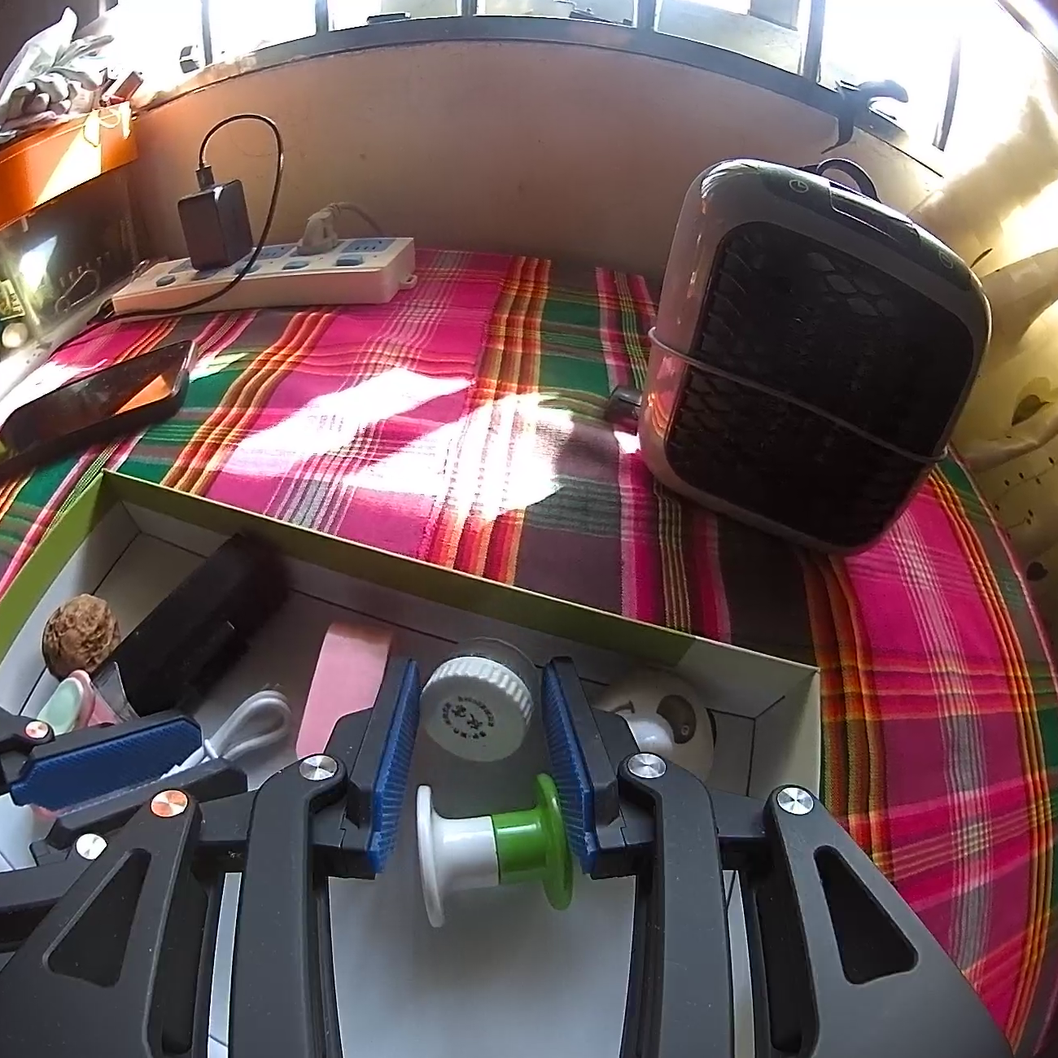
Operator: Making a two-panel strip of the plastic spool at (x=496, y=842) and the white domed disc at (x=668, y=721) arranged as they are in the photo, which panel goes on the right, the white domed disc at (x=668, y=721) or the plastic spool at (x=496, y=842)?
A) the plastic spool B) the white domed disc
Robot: B
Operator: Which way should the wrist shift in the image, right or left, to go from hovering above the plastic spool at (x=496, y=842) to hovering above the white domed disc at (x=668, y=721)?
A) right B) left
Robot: A
